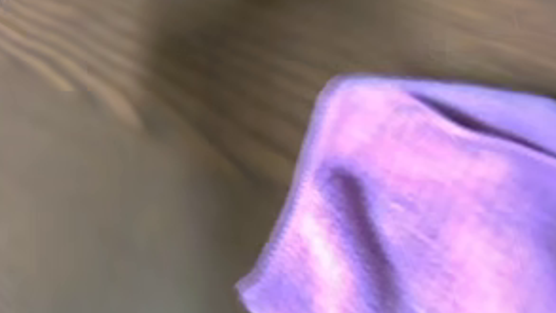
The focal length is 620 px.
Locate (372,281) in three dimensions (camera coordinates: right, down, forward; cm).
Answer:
(3.7, 4.8, 23.2)

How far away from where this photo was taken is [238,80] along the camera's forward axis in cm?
34.9

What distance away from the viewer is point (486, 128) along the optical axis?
227mm

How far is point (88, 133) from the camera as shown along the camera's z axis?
1.259 ft

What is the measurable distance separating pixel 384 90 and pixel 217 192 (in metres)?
0.117

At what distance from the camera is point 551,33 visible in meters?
0.280

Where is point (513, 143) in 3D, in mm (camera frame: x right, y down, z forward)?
(86, -5, 218)

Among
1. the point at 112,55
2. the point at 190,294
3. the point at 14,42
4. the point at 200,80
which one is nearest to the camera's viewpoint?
the point at 190,294

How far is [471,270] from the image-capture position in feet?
0.728

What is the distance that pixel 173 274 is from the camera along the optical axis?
32.2 centimetres

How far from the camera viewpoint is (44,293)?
354 mm

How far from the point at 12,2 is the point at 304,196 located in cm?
31.7

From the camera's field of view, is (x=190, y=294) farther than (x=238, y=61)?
No

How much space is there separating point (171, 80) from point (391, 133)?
170 millimetres

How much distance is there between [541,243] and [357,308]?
7.1 cm

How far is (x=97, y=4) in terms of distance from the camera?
16.63 inches

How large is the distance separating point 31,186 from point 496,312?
0.952ft

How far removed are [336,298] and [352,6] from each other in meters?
0.170

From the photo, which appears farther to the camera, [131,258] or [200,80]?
[200,80]

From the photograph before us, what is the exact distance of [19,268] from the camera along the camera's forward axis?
0.368 meters

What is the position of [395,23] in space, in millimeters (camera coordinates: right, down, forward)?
(61, -68, 318)

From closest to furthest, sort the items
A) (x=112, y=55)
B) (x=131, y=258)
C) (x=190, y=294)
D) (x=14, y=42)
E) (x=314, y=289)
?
(x=314, y=289), (x=190, y=294), (x=131, y=258), (x=112, y=55), (x=14, y=42)

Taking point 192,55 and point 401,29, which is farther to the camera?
point 192,55
